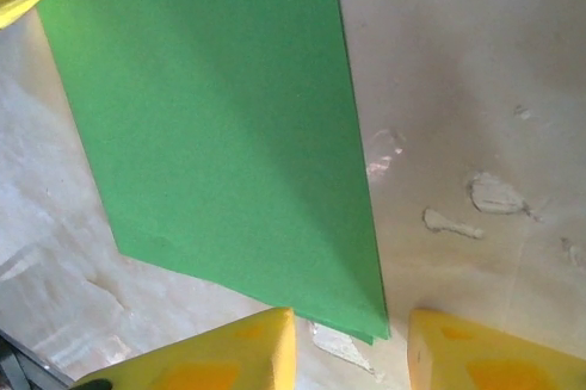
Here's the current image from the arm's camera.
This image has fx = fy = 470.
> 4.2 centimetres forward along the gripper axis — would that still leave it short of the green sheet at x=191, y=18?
no
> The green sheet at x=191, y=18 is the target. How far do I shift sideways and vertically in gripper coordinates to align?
left 3.3 centimetres; up 5.6 centimetres
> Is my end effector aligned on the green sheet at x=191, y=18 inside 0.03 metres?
no
